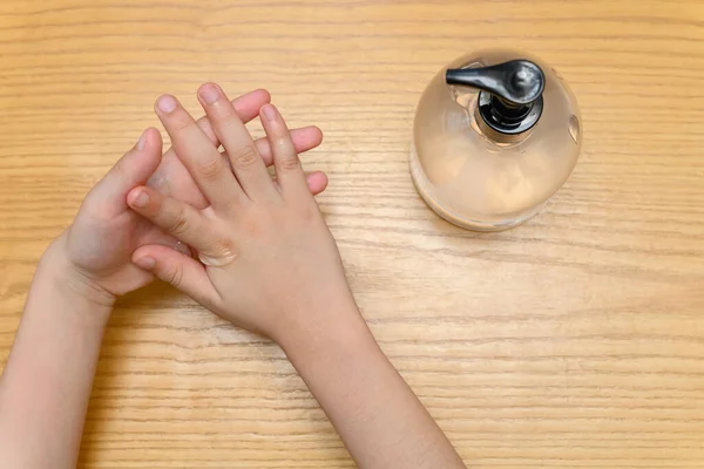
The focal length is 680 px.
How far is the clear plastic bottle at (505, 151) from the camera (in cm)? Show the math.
Endpoints: (494, 50), (494, 230)
Real span ≈ 12.1 cm
Span in pixels = 230 - 50 = 180 px
Depth = focal length × real span / span in pixels = 680 × 12.1 / 180 = 45.7 cm
